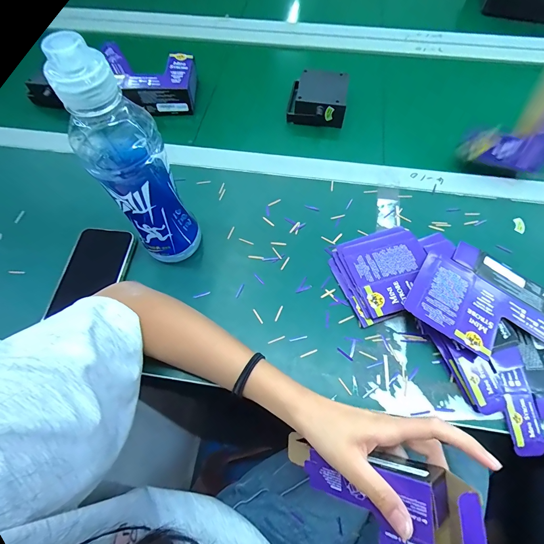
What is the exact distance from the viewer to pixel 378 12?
807 mm

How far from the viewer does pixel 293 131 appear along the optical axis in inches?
20.42

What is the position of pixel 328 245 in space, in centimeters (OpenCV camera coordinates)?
(7.3, -3.5, 39.5)

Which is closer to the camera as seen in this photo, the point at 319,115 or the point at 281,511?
the point at 281,511

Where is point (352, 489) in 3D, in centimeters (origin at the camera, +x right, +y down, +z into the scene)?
(6.7, 17.9, 25.1)

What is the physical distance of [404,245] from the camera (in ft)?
1.23

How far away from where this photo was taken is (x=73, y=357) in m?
0.23

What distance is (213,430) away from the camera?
0.94 m

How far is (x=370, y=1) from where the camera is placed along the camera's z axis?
0.79m

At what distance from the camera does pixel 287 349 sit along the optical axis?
34.1 cm

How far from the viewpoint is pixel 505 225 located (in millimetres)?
404

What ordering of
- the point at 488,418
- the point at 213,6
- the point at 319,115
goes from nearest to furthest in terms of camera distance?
the point at 488,418, the point at 319,115, the point at 213,6

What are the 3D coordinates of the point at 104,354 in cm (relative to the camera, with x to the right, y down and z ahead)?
(-14.0, 6.9, 25.5)

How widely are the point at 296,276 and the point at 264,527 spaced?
1.016ft

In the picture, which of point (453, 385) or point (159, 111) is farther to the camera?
point (159, 111)

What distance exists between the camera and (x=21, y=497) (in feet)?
0.56

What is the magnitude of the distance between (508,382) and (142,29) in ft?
2.34

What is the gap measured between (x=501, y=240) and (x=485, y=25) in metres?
0.72

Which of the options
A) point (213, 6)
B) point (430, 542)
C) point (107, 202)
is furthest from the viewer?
point (213, 6)

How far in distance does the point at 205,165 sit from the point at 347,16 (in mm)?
724

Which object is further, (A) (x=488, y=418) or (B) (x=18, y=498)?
(A) (x=488, y=418)

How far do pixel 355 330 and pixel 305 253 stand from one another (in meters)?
0.11

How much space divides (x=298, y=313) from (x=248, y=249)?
104 millimetres
